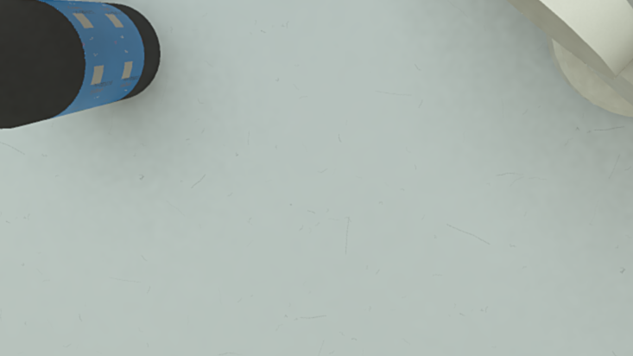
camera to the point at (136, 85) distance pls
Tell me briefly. Somewhere near 61.9 cm.
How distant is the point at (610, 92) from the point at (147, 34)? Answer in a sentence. It's about 33.9 cm.
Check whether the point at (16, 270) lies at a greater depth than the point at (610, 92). yes
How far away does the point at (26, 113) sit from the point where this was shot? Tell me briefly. Roughly 46.8 cm.
